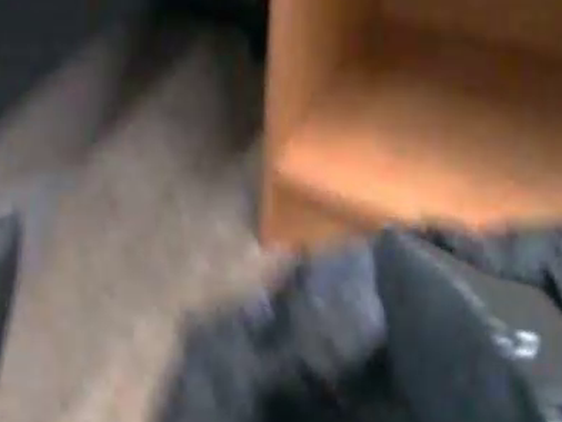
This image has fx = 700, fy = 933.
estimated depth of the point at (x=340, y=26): 73 cm
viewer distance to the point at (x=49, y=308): 62 cm
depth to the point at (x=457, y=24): 85 cm
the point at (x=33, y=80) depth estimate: 46 cm
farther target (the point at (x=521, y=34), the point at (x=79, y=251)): The point at (x=521, y=34)
